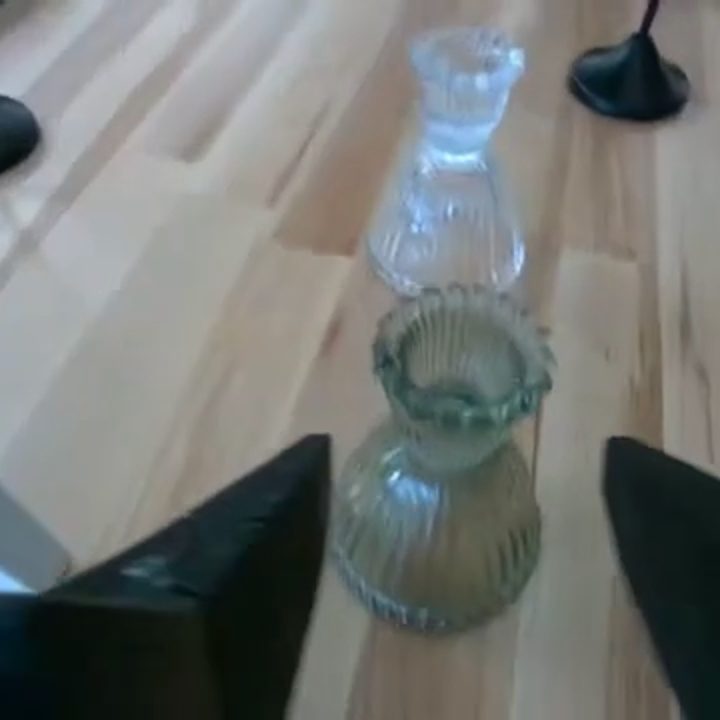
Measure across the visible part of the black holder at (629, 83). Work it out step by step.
Actual span ≈ 5.2 cm
Edges: (615, 46), (670, 115)
Span in pixels = √((670 − 615)² + (115 − 46)²) = 88 px
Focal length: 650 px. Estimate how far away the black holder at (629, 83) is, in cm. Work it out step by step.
Depth = focal length × actual span / span in pixels = 650 × 5.2 / 88 = 38.4 cm
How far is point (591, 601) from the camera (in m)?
0.201
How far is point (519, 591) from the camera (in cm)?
19.9
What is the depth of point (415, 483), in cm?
17.6
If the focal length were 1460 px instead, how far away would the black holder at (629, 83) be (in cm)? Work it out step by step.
Depth = focal length × actual span / span in pixels = 1460 × 5.2 / 88 = 86.3 cm
